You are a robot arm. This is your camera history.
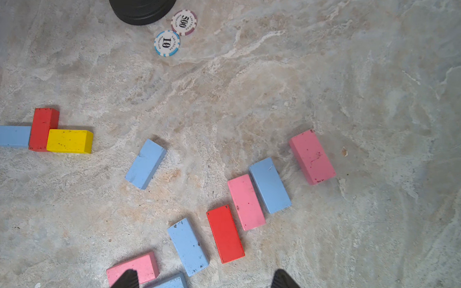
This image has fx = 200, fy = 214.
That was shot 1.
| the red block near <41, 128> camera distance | 27.0cm. |
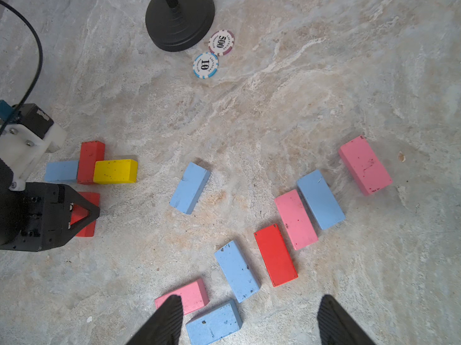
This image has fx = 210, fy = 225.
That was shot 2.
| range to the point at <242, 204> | 27.3cm. |
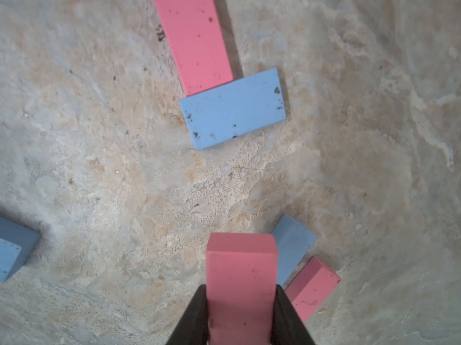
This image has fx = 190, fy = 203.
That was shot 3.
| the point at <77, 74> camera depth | 11.6cm. |
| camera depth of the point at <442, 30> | 14.5cm. |
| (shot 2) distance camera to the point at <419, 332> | 19.2cm. |
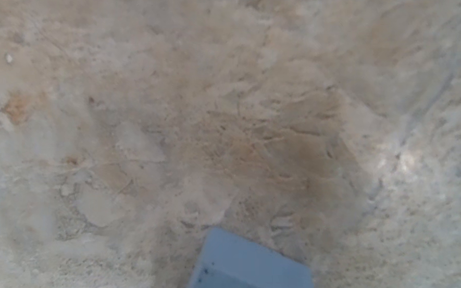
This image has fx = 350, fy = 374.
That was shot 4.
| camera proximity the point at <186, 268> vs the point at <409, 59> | The point at <409, 59>. |
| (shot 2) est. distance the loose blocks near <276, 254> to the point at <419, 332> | 15.9cm. |
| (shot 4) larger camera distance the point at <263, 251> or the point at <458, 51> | The point at <263, 251>. |
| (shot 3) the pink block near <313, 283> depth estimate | 16.5cm. |
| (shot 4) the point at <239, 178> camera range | 9.0cm. |
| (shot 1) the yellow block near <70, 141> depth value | 26.6cm. |
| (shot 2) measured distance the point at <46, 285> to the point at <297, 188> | 38.6cm. |
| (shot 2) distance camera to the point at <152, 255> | 29.4cm. |
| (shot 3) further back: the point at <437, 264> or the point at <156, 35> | The point at <437, 264>. |
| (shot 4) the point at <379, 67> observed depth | 7.6cm. |
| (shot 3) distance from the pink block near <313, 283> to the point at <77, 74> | 22.2cm. |
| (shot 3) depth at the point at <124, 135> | 12.8cm. |
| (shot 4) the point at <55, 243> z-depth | 10.5cm. |
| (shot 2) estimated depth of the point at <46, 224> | 23.8cm. |
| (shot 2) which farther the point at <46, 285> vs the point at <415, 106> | The point at <46, 285>. |
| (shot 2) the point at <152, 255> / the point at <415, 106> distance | 37.5cm. |
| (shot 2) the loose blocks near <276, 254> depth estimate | 23.6cm. |
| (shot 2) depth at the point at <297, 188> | 25.7cm. |
